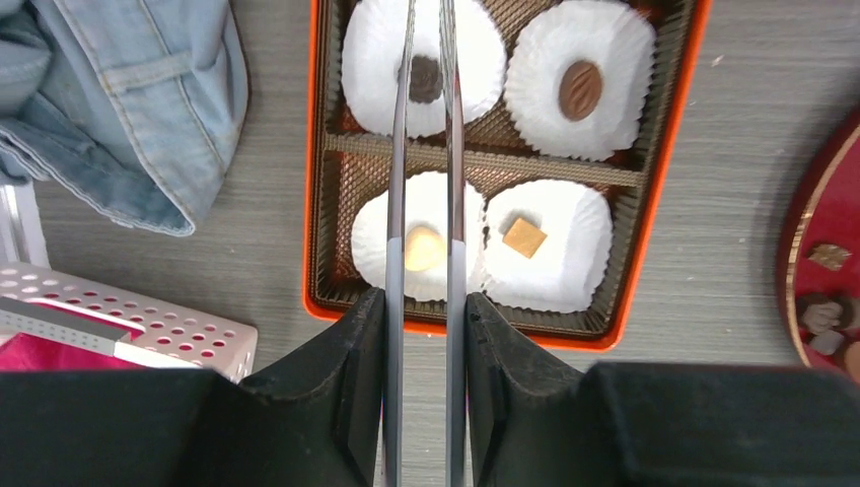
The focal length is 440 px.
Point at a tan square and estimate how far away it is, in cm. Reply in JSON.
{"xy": [523, 237], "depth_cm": 29.2}
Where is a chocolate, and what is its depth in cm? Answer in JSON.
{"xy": [580, 88], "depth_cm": 26.7}
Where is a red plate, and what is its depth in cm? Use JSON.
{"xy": [819, 242], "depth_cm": 30.3}
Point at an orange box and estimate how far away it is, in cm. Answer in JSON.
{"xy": [631, 164], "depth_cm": 26.1}
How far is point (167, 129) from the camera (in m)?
0.262
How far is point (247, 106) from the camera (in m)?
0.293
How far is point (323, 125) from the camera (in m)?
0.249
